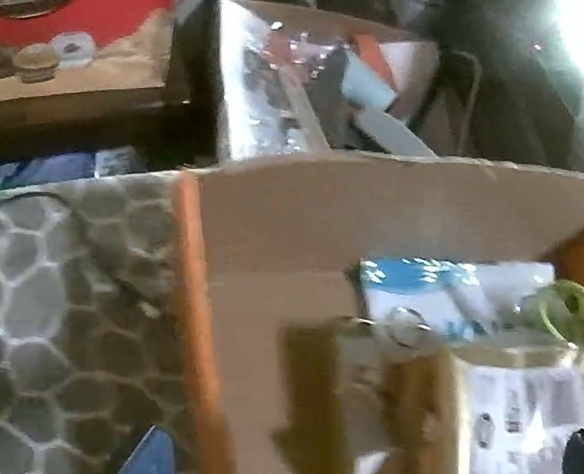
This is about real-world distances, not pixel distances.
Point (511, 419) and point (298, 285) sit about 0.137 m from each other.
From the camera's viewpoint, the closer of point (298, 285) and point (511, 419) is point (511, 419).
From the viewpoint of this photo, point (8, 211) is 0.272 m away.
